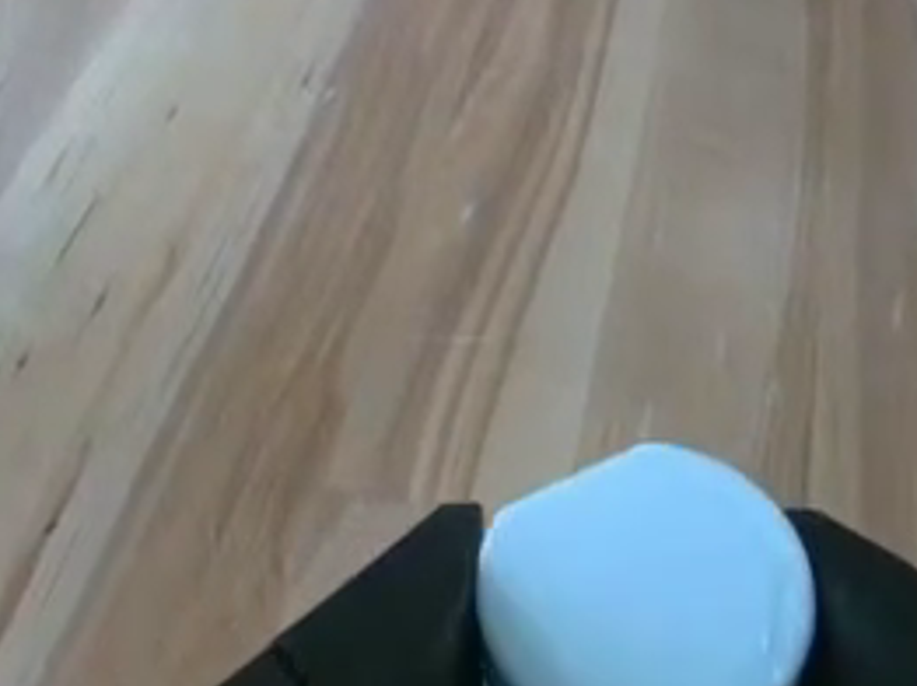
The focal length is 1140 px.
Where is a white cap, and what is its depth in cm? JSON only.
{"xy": [642, 589], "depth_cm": 8.9}
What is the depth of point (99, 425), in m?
0.213
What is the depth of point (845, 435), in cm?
21.8
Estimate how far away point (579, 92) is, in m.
0.274
